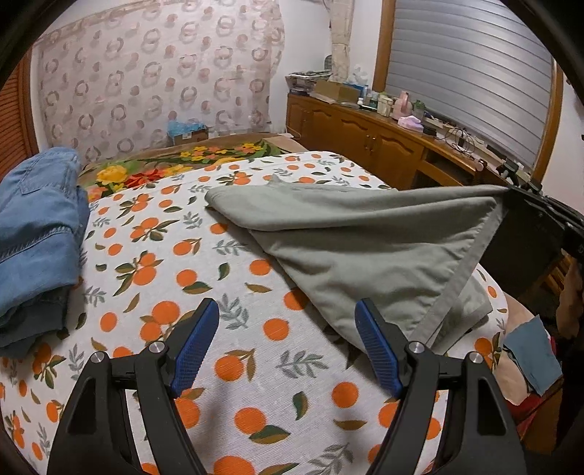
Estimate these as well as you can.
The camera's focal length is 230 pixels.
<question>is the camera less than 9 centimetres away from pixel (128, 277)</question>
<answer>no</answer>
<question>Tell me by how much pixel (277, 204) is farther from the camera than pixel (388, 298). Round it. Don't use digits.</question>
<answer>nine centimetres</answer>
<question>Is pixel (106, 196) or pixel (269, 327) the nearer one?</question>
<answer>pixel (269, 327)</answer>
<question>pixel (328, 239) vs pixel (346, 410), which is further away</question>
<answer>pixel (328, 239)</answer>
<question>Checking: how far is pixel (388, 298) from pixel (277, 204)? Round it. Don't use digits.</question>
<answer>fifteen centimetres</answer>
